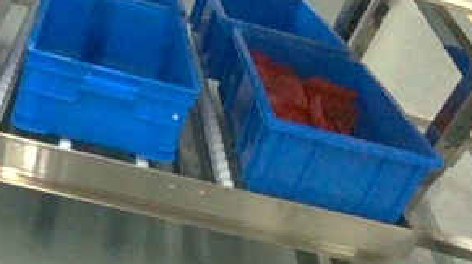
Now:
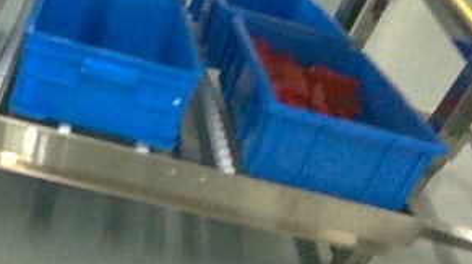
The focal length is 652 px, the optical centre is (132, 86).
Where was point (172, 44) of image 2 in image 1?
[171, 58]
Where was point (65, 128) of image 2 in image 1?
[66, 143]
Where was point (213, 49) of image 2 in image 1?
[212, 59]
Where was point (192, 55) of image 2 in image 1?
[191, 69]
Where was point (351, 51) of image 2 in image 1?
[349, 61]
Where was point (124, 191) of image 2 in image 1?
[124, 205]
